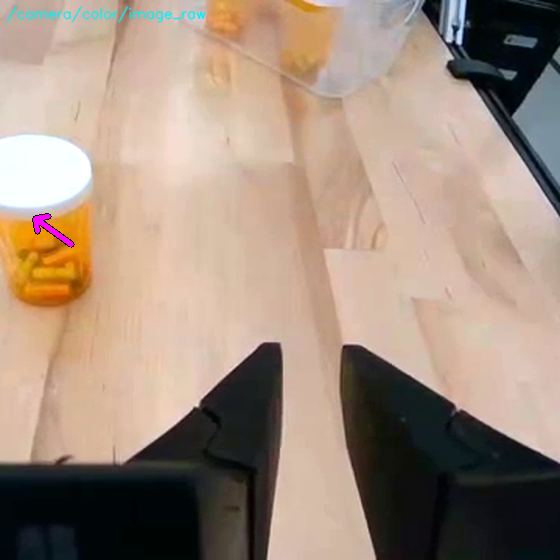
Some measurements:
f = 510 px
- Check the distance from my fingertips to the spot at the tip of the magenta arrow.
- 14 cm.
